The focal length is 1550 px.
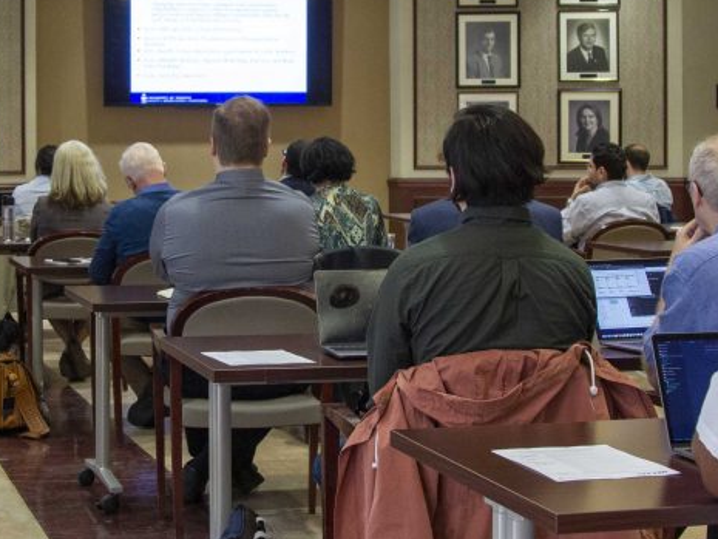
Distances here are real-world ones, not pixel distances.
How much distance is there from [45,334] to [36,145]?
3.44 m

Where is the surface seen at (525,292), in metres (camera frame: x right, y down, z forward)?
(0.35, 0.05, 3.28)

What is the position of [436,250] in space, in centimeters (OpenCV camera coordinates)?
(16, -4, 328)

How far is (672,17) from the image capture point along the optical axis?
1403 cm

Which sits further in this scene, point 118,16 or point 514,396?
point 118,16

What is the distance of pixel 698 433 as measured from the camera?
2.39 meters

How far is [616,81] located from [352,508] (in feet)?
36.9

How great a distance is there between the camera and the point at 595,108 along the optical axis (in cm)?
1409

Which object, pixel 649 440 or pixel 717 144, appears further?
pixel 717 144

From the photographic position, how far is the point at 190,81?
44.2 feet

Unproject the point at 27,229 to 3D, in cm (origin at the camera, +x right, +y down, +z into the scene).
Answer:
(-184, -22, 852)

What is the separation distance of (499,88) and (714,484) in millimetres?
11736

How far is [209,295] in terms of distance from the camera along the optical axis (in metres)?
4.82

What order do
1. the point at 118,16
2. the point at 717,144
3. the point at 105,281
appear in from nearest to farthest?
the point at 717,144 < the point at 105,281 < the point at 118,16

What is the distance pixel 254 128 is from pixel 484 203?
1.90 metres

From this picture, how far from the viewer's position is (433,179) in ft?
46.0

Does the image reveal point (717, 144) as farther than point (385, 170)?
No

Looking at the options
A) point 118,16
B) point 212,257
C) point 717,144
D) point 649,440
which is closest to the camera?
point 649,440

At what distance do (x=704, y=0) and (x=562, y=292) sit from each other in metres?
11.3

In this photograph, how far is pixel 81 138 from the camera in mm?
13429

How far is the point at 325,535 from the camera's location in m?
3.74

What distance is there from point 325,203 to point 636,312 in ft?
6.43

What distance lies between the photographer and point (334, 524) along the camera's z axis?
12.1 feet
